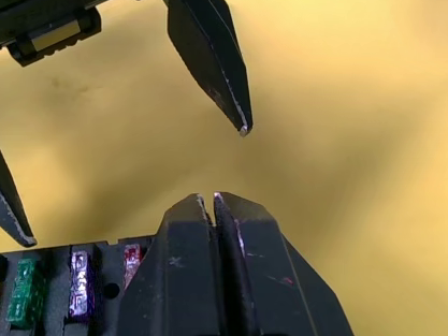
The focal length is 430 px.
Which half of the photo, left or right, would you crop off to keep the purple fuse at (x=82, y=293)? right
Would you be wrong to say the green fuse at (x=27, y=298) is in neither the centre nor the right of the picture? no
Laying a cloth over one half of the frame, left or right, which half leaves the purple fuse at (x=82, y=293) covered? left
